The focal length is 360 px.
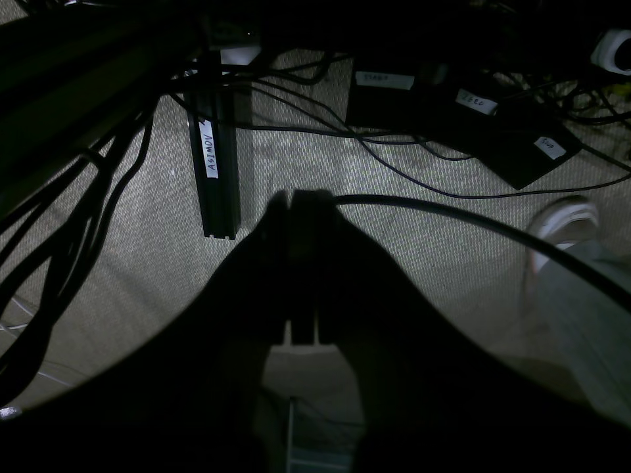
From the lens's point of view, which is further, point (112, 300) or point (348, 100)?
point (112, 300)

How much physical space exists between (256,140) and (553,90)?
48.8 centimetres

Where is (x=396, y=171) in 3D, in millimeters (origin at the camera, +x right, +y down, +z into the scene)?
(151, -122, 667)

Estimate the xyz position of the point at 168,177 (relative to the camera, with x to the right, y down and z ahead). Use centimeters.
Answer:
(-27.0, -10.9, 68.0)

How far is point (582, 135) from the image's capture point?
1.954 ft

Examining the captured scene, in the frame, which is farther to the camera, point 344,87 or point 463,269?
point 463,269

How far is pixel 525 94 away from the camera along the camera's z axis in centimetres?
53.9

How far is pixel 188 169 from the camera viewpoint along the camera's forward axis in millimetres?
667

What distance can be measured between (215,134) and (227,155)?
45 mm

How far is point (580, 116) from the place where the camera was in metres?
0.566

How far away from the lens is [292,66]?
56.1cm

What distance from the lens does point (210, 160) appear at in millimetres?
632

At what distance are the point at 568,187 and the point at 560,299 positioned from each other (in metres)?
0.252

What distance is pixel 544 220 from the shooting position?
0.701 m

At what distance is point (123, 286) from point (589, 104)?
100.6 centimetres

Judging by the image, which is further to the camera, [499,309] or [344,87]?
[499,309]

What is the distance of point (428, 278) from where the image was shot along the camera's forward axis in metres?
0.815

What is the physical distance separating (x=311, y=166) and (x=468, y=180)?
0.979 ft

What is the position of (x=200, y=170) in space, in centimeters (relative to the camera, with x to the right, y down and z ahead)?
(-20.1, -11.6, 64.3)

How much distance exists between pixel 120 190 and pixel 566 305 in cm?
93.6

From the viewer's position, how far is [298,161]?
666 mm
